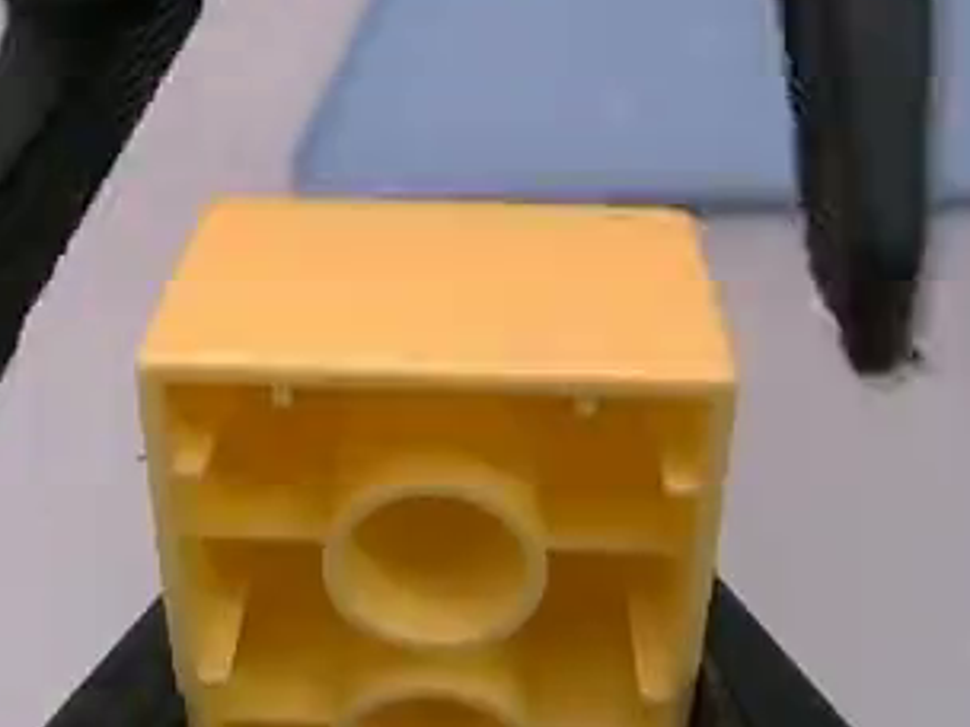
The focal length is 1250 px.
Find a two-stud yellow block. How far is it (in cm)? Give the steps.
Position in the image: (441, 291)
Opposite edges: (161, 560), (712, 577)
Size in pixels = sqrt((712 - 161)**2 + (577 - 560)**2) = 551 px
Physical size ~ 3.2 cm
Distance = focal length * physical size / size in pixels = 1250 * 3.2 / 551 = 7.3 cm
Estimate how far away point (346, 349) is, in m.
0.069
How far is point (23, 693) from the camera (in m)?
0.388
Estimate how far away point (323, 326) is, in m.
0.071
